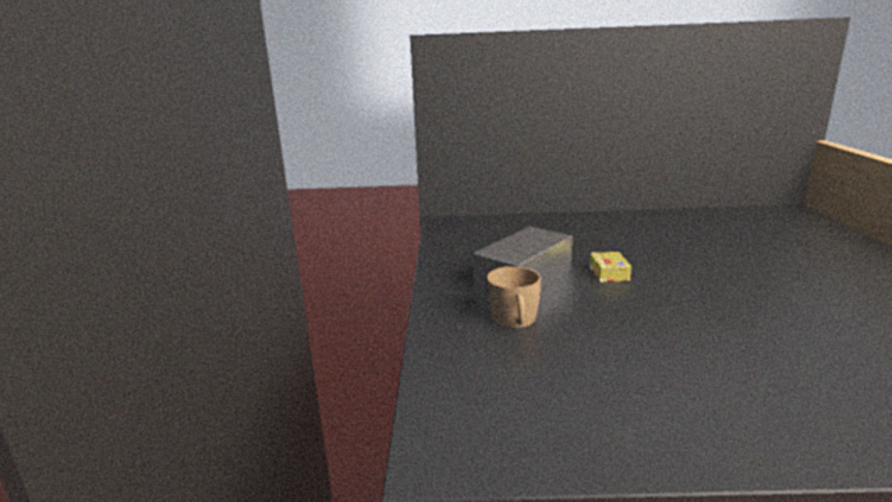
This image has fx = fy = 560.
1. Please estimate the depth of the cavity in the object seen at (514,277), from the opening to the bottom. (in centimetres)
6.5 cm.
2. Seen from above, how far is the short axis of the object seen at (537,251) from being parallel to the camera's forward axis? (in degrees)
48°.
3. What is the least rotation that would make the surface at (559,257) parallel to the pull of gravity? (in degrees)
0°.
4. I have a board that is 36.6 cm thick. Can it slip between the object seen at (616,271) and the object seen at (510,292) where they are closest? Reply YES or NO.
NO.
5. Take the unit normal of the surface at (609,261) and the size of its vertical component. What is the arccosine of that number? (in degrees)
2°.
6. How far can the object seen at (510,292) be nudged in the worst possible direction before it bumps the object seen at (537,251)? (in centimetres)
0.9 cm.
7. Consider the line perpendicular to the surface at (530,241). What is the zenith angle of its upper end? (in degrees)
0°.
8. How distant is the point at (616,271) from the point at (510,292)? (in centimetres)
26.6 cm.
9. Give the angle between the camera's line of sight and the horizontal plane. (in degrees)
21°.
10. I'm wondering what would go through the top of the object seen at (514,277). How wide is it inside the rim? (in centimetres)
7.8 cm.
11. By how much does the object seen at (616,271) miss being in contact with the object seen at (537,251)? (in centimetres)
4.0 cm.
